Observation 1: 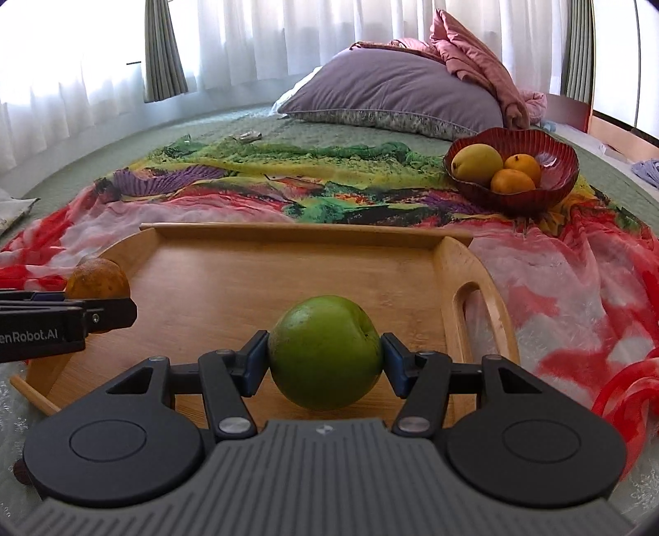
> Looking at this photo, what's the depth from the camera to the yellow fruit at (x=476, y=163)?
0.384 metres.
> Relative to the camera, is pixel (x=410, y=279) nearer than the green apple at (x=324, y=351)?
No.
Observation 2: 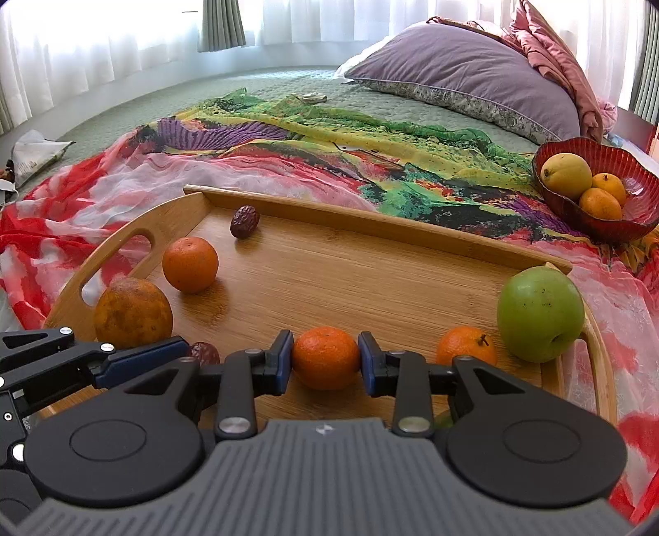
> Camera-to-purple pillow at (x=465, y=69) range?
0.597 metres.
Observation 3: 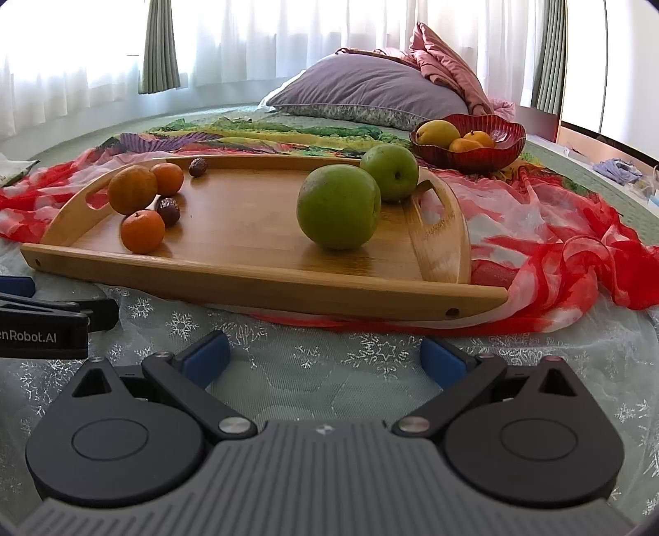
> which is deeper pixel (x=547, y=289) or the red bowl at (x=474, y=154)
The red bowl at (x=474, y=154).
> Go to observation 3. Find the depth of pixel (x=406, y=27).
1.193 metres.
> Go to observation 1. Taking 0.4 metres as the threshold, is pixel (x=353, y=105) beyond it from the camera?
Yes.
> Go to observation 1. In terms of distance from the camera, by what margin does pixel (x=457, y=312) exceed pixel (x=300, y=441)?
0.159 metres.
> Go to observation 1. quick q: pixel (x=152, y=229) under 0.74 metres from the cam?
Yes.
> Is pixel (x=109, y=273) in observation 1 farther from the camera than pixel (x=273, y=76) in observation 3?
No.
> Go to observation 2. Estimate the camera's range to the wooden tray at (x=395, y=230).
0.244 metres.
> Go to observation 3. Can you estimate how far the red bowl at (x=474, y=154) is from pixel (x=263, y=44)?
1.504 metres.
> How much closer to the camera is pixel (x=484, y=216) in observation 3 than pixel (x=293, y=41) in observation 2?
1.006 metres.
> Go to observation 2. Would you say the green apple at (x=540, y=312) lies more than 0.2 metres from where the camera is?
No.
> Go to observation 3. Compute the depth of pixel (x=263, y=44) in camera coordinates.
1.352 metres.
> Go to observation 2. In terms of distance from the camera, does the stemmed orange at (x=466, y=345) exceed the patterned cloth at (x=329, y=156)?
No.
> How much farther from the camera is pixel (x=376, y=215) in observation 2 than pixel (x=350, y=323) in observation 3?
0.087 metres.
